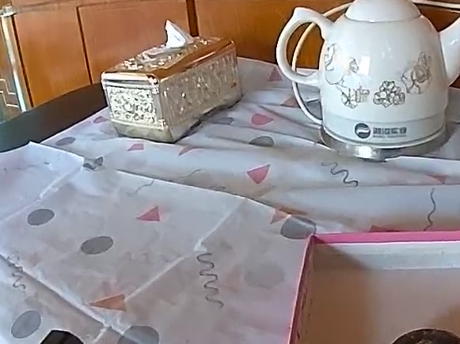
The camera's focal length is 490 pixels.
The white kettle @ [386, 73] sits 18.9 inches from the camera.
Judging from the image, the tissue box @ [162, 92] is about 7.5 inches long.
In this image, the depth of the tissue box @ [162, 92] is roughly 22.8 inches.
The straight-line distance between the tissue box @ [162, 92] and the white kettle @ [386, 73] is 10.8 inches.
